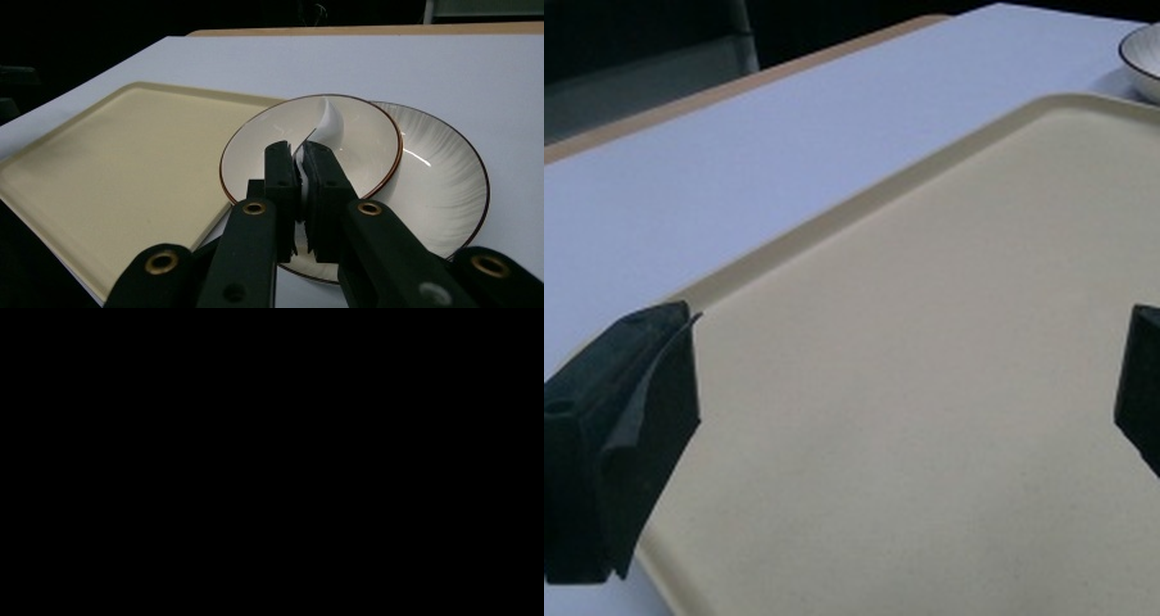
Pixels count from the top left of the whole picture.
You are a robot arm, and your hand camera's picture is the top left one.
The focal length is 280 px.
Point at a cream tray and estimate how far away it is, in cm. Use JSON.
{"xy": [116, 159], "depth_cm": 35.2}
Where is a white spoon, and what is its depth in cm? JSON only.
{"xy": [330, 121], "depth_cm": 15.5}
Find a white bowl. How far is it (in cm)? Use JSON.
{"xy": [358, 137], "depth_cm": 20.0}
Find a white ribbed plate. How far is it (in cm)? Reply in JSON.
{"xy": [443, 173], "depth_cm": 20.9}
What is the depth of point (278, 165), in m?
0.094
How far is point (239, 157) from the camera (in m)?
0.200
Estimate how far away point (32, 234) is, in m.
0.290
